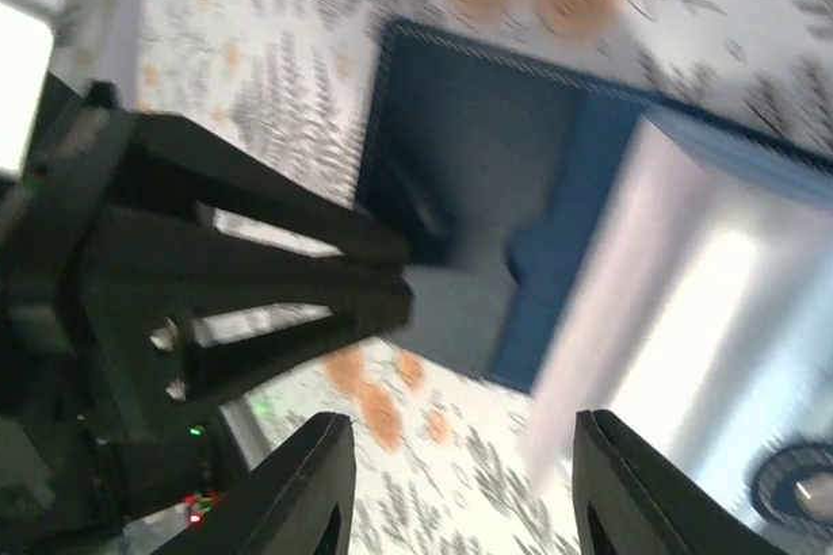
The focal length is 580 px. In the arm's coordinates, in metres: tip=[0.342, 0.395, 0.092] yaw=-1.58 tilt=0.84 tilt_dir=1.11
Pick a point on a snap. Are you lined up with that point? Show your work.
Snap: at (830, 496)
Spot straight below the gripper: (646, 360)
Gap right in the image ≈ 0.035 m
Gap up in the image ≈ -0.023 m
Image right, in the arm's axes = (cos(yaw), sin(yaw)) = (cos(-1.58), sin(-1.58)) = (-0.009, -1.000)
Image up, in the arm's axes = (-sin(yaw), cos(yaw)) = (1.000, -0.009)
Move = gap right × image right + gap up × image up = 0.035 × (-0.009, -1.000) + (-0.023) × (1.000, -0.009) = (-0.023, -0.035) m
Target = tip + move = (0.342, 0.395) + (-0.023, -0.035) = (0.319, 0.360) m
Length of the move = √((-0.023)² + (-0.035)²) = 0.042 m
Lined up (within 0.02 m)? 0.042 ≥ 0.02, so no
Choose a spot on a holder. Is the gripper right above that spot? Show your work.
Holder: at (478, 163)
Spot straight below the gripper: (646, 360)
Gap right in the image ≈ -0.057 m
Gap up in the image ≈ 0.046 m
Image right, in the arm's axes = (cos(yaw), sin(yaw)) = (cos(-1.58), sin(-1.58)) = (-0.009, -1.000)
Image up, in the arm's axes = (-sin(yaw), cos(yaw)) = (1.000, -0.009)
Move = gap right × image right + gap up × image up = -0.057 × (-0.009, -1.000) + 0.046 × (1.000, -0.009) = (0.047, 0.057) m
Target = tip + move = (0.342, 0.395) + (0.047, 0.057) = (0.389, 0.452) m
Length of the move = √(0.047² + 0.057²) = 0.074 m
Lined up (within 0.02 m)? 0.074 ≥ 0.02, so no
